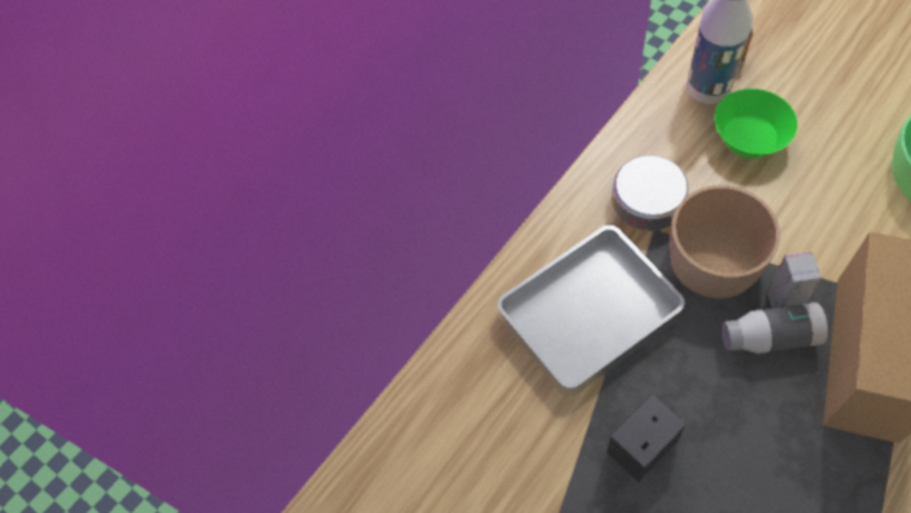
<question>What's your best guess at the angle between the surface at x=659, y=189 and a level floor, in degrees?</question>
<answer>0</answer>
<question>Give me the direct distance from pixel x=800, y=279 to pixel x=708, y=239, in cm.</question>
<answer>13.9</answer>
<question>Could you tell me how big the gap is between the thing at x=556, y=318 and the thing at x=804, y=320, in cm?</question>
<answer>4.4</answer>
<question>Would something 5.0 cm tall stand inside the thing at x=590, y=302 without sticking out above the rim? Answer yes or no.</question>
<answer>No</answer>
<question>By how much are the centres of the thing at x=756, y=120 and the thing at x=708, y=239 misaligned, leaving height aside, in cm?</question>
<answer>17.7</answer>
